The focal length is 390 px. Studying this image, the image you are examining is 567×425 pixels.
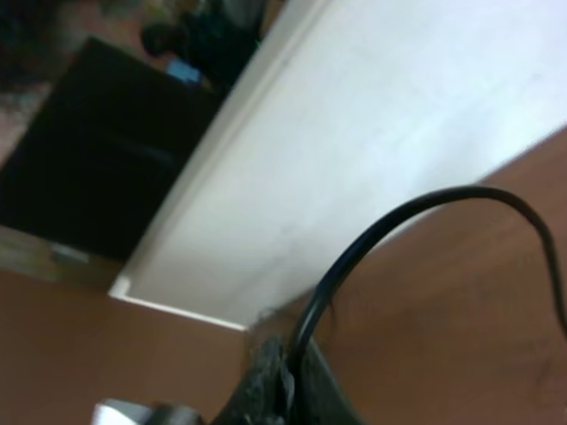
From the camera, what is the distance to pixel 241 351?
43.83 inches

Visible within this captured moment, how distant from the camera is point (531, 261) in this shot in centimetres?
48.4

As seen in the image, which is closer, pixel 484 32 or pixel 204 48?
pixel 484 32

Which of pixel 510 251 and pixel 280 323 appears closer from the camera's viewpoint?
pixel 510 251

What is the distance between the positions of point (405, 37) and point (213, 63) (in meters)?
1.994

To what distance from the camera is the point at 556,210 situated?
0.479m

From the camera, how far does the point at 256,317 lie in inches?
42.68

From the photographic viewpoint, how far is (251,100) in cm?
52.3

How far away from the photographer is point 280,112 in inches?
20.68

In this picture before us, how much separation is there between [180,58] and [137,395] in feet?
6.199

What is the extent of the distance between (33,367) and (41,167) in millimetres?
516

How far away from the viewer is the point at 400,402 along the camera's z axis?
577mm

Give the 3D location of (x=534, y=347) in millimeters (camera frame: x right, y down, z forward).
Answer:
(295, 158, 444)

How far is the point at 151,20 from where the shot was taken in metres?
3.213

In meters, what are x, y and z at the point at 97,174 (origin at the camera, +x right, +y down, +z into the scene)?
(-0.538, -0.111, 1.127)

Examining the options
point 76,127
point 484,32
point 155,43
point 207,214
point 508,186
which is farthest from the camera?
point 155,43

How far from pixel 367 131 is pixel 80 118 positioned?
38.39 inches

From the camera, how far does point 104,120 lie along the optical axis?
1206mm

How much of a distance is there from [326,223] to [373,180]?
139 mm

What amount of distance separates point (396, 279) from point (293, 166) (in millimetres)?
277

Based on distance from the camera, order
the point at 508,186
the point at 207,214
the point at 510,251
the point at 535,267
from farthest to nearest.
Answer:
the point at 207,214 > the point at 508,186 > the point at 510,251 > the point at 535,267

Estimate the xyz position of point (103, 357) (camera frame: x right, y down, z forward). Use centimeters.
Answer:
(-43.0, 34.6, 92.9)

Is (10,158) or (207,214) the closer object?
(207,214)
